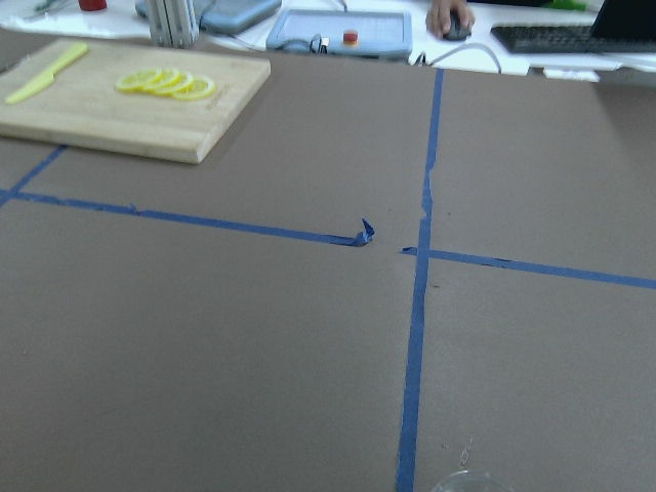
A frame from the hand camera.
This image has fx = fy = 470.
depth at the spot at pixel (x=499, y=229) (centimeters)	42.7
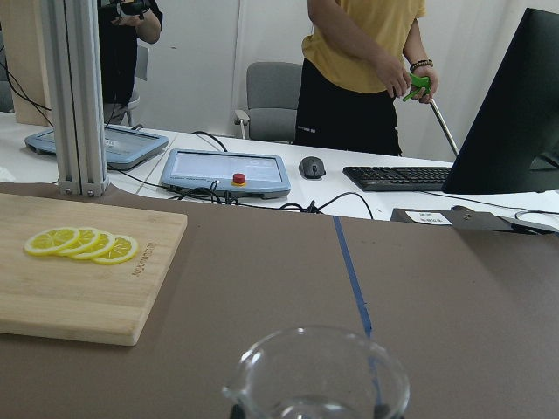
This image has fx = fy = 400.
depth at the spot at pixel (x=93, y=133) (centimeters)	57.3
